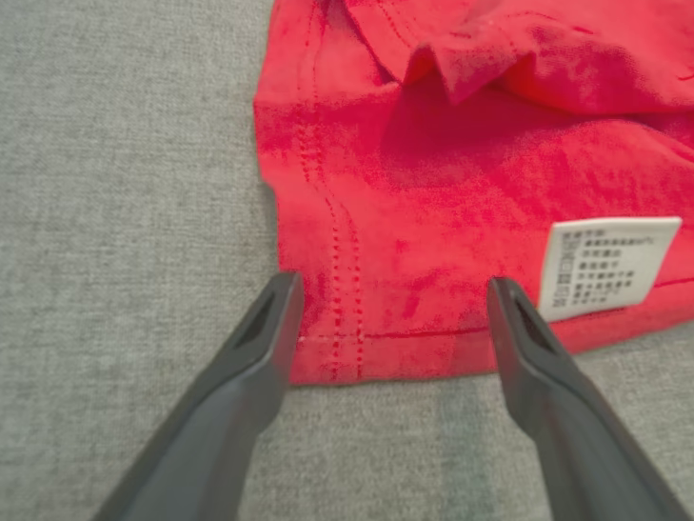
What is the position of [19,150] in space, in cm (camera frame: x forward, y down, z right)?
(11.7, -2.7, -8.0)

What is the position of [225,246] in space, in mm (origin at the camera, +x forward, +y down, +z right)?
(115, -3, -29)

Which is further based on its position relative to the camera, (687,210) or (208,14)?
(208,14)

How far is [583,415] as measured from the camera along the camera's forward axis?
6.8cm

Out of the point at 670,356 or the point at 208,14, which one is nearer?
the point at 670,356

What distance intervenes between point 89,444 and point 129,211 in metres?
0.053

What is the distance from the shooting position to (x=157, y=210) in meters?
0.116

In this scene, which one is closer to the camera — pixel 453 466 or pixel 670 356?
pixel 453 466

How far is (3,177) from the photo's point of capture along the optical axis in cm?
11.3

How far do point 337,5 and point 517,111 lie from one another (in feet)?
0.239

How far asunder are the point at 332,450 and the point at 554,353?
0.161 ft

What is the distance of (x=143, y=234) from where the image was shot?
0.368 feet

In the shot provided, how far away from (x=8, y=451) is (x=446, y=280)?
94 millimetres

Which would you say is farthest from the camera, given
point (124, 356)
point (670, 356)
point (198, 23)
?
point (198, 23)

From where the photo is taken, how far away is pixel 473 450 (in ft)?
0.335

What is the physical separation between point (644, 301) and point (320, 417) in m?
0.085

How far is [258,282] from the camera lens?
112 mm

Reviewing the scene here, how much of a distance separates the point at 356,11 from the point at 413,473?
5.38 inches

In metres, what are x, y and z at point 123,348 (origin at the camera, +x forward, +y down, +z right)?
(0.099, 0.018, -0.046)

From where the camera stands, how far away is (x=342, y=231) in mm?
107

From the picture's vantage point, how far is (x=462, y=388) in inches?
4.26

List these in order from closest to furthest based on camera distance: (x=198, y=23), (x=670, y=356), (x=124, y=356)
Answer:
(x=124, y=356), (x=670, y=356), (x=198, y=23)

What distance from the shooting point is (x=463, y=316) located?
106 mm
